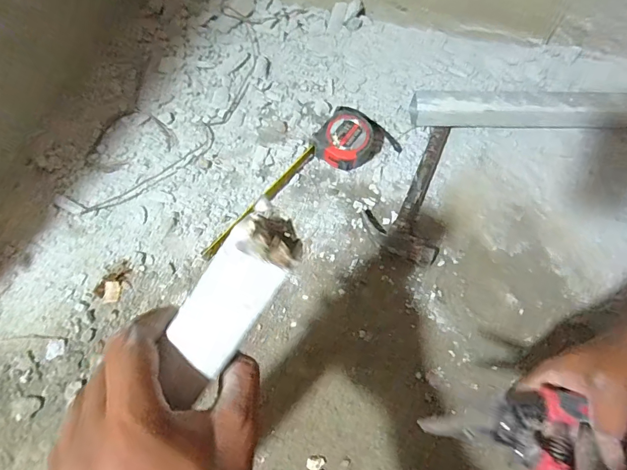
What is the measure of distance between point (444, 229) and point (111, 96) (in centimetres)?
55.3

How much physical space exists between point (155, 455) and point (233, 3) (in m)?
0.754

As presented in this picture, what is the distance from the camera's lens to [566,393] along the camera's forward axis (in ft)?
1.057

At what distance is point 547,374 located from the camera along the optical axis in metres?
0.331

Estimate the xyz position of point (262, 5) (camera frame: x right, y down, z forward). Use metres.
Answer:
(-0.092, -0.414, 0.727)

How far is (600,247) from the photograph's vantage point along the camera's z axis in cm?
55.2

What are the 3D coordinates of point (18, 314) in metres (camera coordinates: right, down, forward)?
(-0.372, 0.100, 0.509)

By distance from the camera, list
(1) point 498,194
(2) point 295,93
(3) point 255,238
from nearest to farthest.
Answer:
(3) point 255,238, (1) point 498,194, (2) point 295,93

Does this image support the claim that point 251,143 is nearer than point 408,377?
No

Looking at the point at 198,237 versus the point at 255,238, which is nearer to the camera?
the point at 255,238

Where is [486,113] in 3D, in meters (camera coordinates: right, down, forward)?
(0.249, -0.175, 0.579)

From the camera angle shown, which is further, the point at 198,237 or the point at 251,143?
the point at 251,143

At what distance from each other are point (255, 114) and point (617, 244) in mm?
558

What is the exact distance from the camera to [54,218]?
564mm

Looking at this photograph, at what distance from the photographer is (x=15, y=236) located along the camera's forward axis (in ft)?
1.773

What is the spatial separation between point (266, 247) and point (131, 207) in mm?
446

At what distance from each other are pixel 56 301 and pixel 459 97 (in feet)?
2.017

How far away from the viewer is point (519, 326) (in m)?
0.507

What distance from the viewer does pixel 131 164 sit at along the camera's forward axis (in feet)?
1.968

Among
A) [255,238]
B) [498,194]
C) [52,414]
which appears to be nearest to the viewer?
[255,238]

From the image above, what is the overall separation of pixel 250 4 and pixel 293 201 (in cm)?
40.6

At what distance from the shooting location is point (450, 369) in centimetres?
48.3

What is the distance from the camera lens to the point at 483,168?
0.599m
